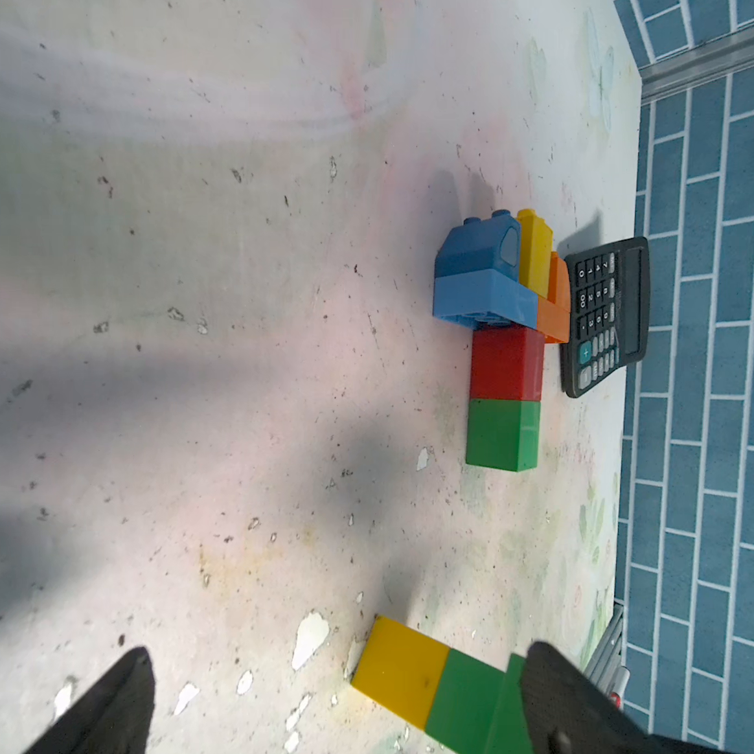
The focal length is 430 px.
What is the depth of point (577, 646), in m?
0.498
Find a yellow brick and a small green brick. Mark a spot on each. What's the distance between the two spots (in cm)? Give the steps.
Yellow brick: at (402, 662), depth ≈ 18.8 cm
Small green brick: at (502, 433), depth ≈ 25.1 cm
Offset in the image plane ≈ 11.1 cm
Depth offset = 25.1 - 18.8 = 6.3 cm
Distance = √(offset in the image plane² + depth offset²) = √(11.1² + 6.3²) = 12.8 cm
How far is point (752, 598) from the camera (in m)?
0.583
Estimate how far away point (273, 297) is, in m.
0.152
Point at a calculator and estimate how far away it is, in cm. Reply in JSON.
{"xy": [609, 271], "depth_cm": 40.5}
